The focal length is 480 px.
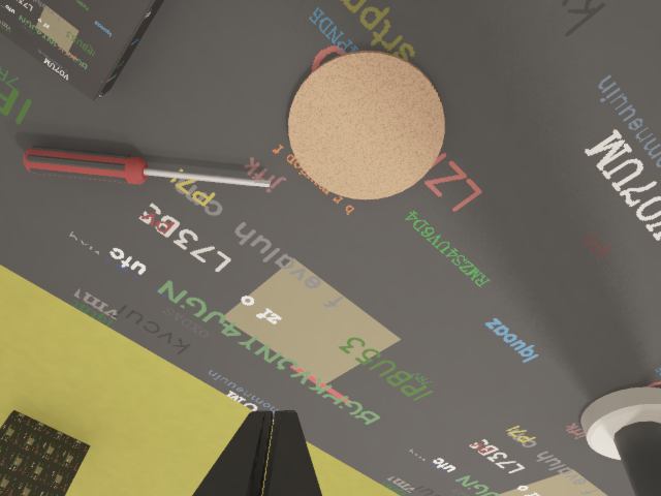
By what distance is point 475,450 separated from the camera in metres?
0.51

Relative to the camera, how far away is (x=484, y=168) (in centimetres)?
31.0

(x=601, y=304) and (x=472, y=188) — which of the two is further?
(x=601, y=304)

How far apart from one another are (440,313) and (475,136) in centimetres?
15.5

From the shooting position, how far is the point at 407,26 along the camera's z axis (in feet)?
0.86

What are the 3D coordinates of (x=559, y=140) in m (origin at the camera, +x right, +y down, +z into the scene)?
(0.140, -0.066, 0.294)

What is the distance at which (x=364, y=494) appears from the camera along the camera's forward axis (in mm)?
2573

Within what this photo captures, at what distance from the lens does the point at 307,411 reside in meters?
0.49

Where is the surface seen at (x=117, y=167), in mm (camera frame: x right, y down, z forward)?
(-139, -52, 313)

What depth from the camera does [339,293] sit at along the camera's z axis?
1.276 ft

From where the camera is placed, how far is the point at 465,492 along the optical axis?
0.57m

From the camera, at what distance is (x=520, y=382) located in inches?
17.19

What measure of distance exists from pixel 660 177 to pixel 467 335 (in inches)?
7.14

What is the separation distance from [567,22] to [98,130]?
0.946ft

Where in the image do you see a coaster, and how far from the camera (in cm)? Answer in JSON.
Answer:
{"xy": [367, 125], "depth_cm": 29.5}

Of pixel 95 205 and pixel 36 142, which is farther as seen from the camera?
pixel 95 205

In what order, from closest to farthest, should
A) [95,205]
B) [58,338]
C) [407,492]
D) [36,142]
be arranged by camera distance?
[36,142]
[95,205]
[407,492]
[58,338]

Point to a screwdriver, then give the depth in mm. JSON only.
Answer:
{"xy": [111, 167], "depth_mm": 313}

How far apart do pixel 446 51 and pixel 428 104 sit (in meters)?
0.03
